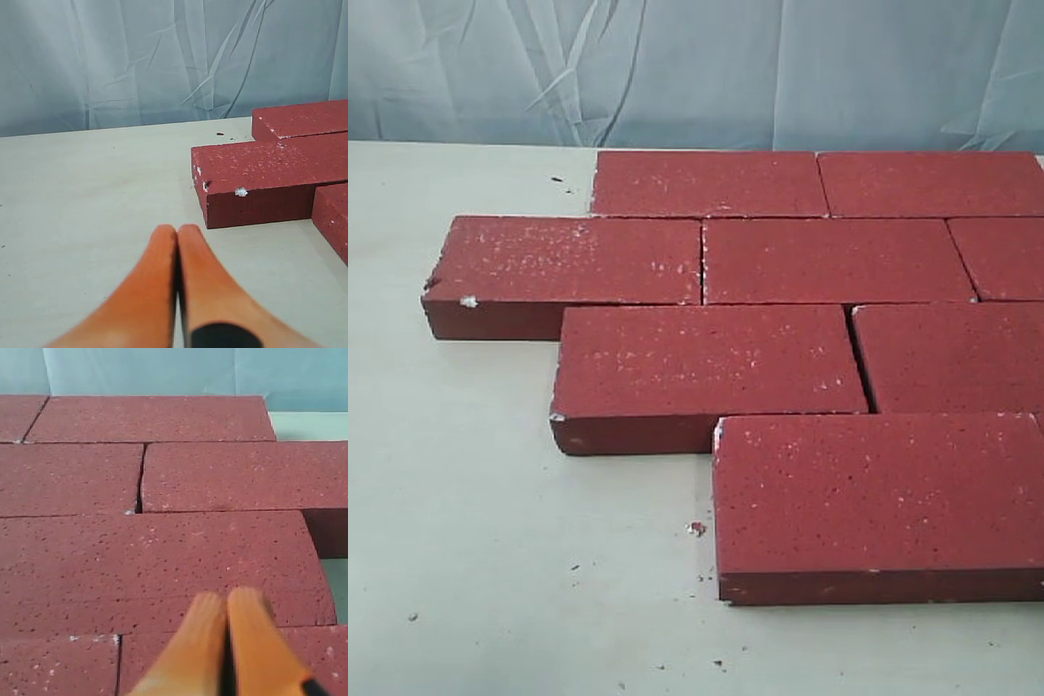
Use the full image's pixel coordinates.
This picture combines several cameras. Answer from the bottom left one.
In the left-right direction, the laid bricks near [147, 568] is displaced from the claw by 2.0 in left.
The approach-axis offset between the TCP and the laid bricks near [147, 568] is 7.8 in.
